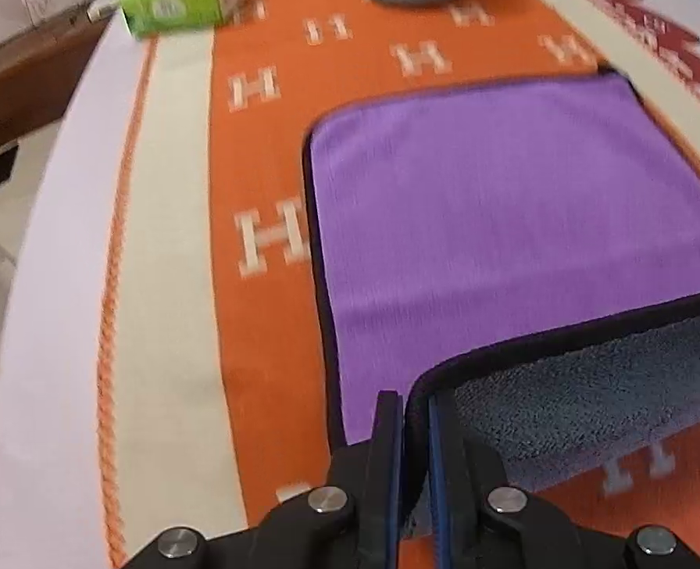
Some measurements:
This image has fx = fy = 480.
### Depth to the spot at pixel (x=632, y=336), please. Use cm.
12.1 cm.

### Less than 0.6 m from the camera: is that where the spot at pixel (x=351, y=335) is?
Yes.

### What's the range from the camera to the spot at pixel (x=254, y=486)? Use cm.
21.5 cm.

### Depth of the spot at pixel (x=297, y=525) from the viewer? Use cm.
7.0 cm.

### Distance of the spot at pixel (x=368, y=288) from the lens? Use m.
0.263 m.

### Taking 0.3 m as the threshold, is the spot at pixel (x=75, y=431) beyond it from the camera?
No.

